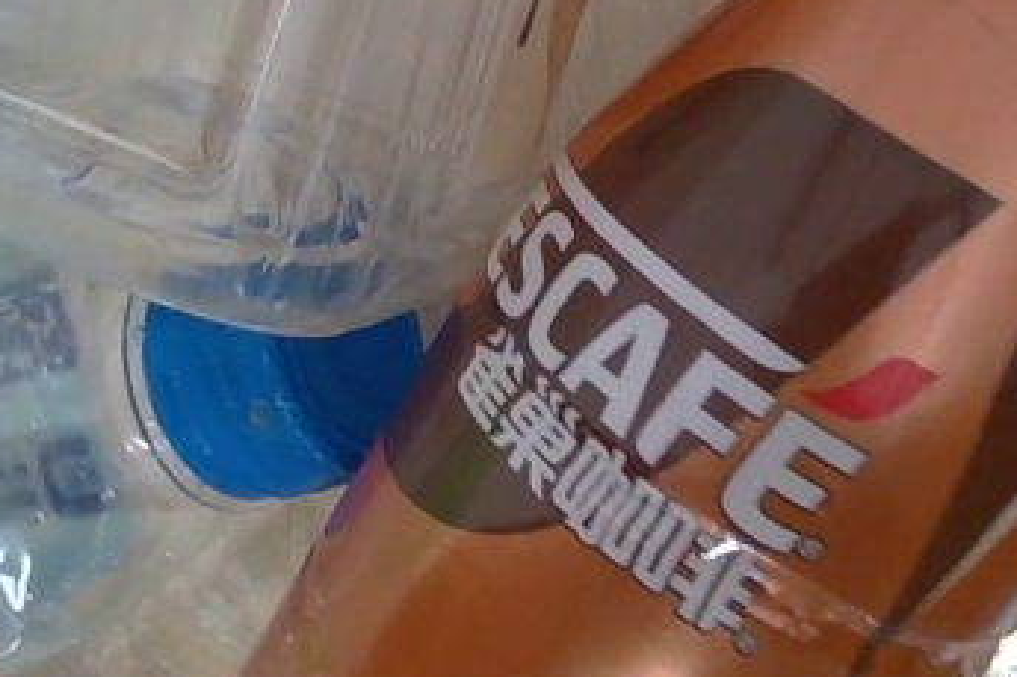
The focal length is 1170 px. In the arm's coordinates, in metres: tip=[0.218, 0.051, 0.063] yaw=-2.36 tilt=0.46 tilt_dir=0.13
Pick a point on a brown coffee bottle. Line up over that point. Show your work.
Brown coffee bottle: pixel (805, 294)
Spot straight below the gripper: (569, 613)
Error right in the picture: about 0.018 m
Error up in the picture: about 0.029 m
Picture right, in the arm's axes = (cos(yaw), sin(yaw)) = (cos(-2.36), sin(-2.36)) = (-0.710, -0.704)
Picture up, in the arm's axes = (-sin(yaw), cos(yaw)) = (0.704, -0.710)
Move = error right * picture right + error up * picture up = 0.018 * (-0.710, -0.704) + 0.029 * (0.704, -0.710) = (0.008, -0.033) m
Goal = tip + move = (0.218, 0.051) + (0.008, -0.033) = (0.226, 0.018) m
Length of the move = sqrt(0.008^2 + (-0.033)^2) = 0.034 m
Lined up before the move (within 0.02 m)? 0.034 >= 0.02, so no
